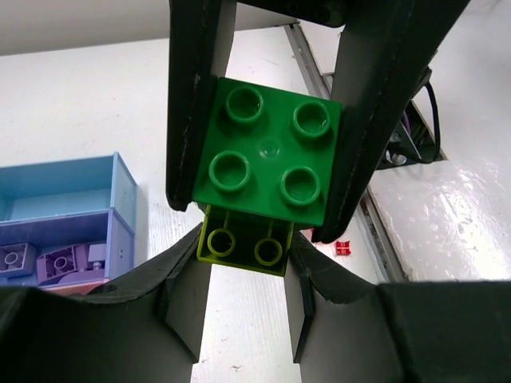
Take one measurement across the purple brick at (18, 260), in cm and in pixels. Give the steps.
Physical size ≈ 3.6 cm
Edges: (18, 244), (18, 276)
Size in the image = 276 - 244 = 32 px
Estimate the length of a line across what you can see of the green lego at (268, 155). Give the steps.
Physical size ≈ 3.2 cm
Edges: (256, 214), (283, 91)
Size in the image = √((283 - 256)² + (214 - 91)²) = 126 px
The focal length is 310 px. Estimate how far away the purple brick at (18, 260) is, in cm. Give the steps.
Distance from the camera = focal length · physical size / size in the image = 310 · 3.6 / 32 = 34.9 cm
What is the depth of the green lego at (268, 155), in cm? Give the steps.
Distance from the camera = focal length · physical size / size in the image = 310 · 3.2 / 126 = 7.9 cm
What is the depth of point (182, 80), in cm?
6.3
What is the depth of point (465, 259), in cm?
38.4
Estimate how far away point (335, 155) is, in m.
0.077
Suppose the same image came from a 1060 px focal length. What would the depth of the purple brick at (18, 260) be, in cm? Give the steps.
Distance from the camera = focal length · physical size / size in the image = 1060 · 3.6 / 32 = 119.2 cm
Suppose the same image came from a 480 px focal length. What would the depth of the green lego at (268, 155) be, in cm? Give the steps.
Distance from the camera = focal length · physical size / size in the image = 480 · 3.2 / 126 = 12.2 cm
